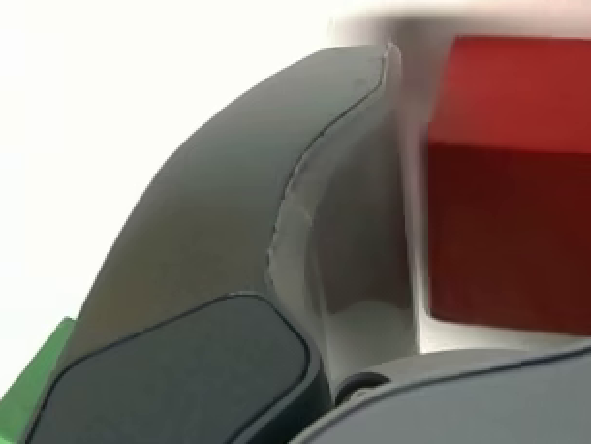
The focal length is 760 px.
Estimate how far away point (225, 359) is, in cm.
6.9
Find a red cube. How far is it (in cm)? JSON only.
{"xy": [555, 146], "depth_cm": 11.4}
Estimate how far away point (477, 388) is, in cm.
6.0
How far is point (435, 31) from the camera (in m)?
0.153
